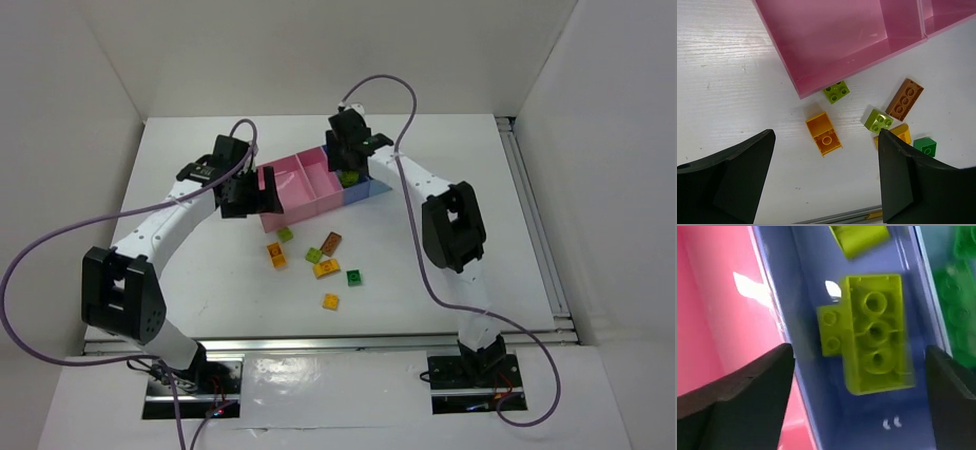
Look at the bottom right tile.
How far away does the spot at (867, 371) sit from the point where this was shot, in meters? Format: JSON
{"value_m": 0.195}

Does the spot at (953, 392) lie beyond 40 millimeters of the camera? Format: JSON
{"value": true}

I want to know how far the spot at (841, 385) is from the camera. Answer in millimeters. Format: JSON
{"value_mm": 238}

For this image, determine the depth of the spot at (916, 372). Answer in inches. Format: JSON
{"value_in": 9.0}

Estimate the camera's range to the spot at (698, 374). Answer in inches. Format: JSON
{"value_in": 8.8}

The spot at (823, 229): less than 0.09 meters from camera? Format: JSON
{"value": false}

